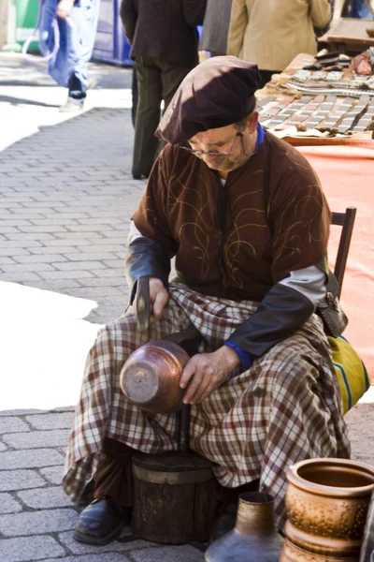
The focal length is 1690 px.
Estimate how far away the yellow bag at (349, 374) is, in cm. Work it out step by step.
Opposite edges: (328, 336), (345, 414)
Real size ≈ 25.3 cm
Size in pixels = √((345 − 328)² + (414 − 336)²) = 80 px
Depth = focal length × real size ÷ size in pixels = 1690 × 25.3 ÷ 80 = 534.5 cm
